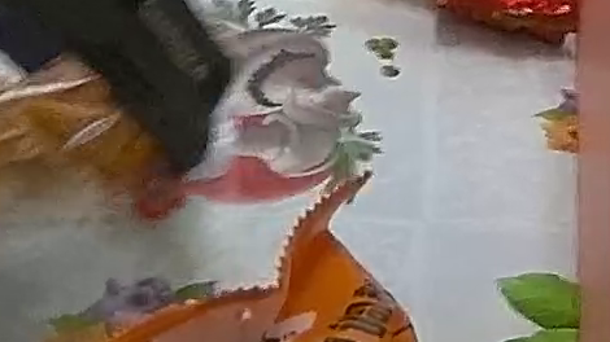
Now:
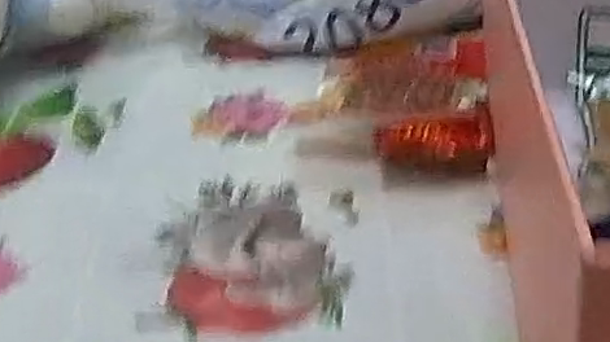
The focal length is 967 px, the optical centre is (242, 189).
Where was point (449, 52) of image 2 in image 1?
out of view
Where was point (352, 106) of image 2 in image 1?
out of view
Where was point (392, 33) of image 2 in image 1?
out of view
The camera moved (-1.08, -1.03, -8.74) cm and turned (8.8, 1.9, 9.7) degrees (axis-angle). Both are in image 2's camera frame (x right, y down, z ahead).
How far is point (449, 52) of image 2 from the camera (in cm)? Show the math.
Same point in image 1: out of view, so can't triangulate
Depth by eye ≈ 57.9 cm
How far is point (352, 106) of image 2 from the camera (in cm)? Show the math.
Same point in image 1: out of view, so can't triangulate
Depth by eye ≈ 51.4 cm
